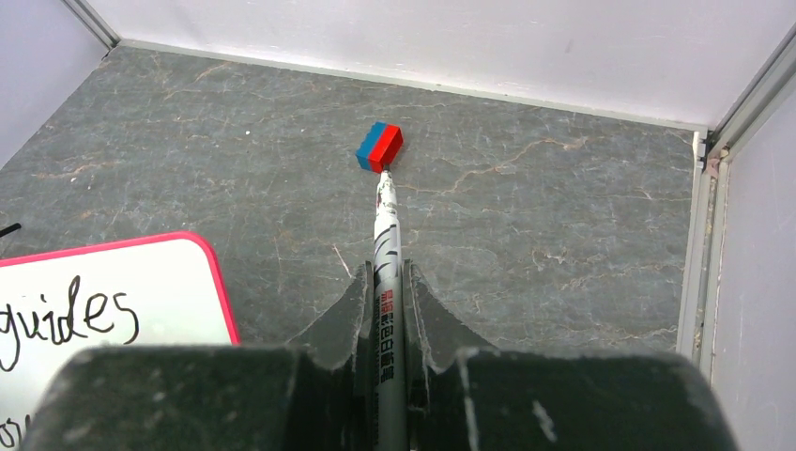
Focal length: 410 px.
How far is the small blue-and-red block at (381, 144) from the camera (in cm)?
57.1
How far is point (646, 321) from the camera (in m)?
0.42
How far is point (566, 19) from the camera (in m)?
0.49
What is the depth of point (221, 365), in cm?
3.4
